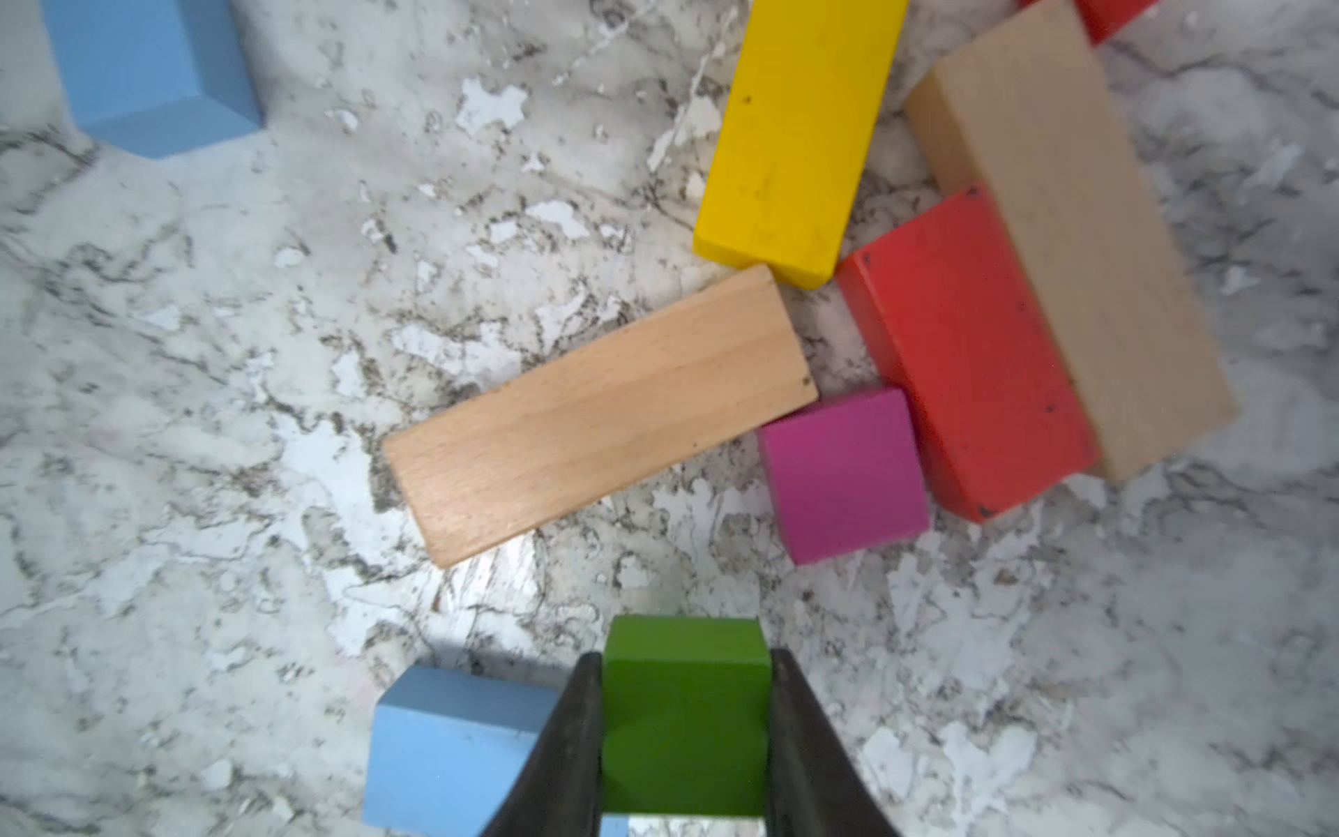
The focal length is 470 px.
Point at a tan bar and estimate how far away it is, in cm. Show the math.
Pixel: (602, 417)
Edge pixels: (408, 505), (794, 328)
Apparent size = sqrt((794 - 408)**2 + (505 - 328)**2) = 425 px
True size ~ 8.9 cm
Depth = focal length * true size / apparent size = 470 * 8.9 / 425 = 9.8 cm
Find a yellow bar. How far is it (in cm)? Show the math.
Pixel: (793, 131)
Edge pixels: (726, 109), (869, 148)
Apparent size = sqrt((869 - 726)**2 + (148 - 109)**2) = 148 px
True size ~ 3.0 cm
Depth = focal length * true size / apparent size = 470 * 3.0 / 148 = 9.5 cm
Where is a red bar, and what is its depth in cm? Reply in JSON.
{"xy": [971, 347], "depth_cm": 9.7}
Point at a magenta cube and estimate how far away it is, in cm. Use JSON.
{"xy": [844, 475], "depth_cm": 9.9}
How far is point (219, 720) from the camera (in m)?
0.122
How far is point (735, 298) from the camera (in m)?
0.097
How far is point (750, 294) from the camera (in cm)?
9.7
